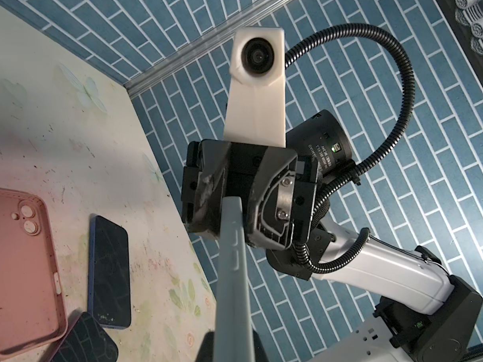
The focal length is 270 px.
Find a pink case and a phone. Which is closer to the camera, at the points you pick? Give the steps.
Pink case: at (18, 290), depth ≈ 25.9 cm
Phone: at (108, 305), depth ≈ 35.1 cm
Comparison: 25.9 < 35.1
Answer: pink case
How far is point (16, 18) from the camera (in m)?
0.431
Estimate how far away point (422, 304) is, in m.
0.325
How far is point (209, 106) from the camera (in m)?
0.792
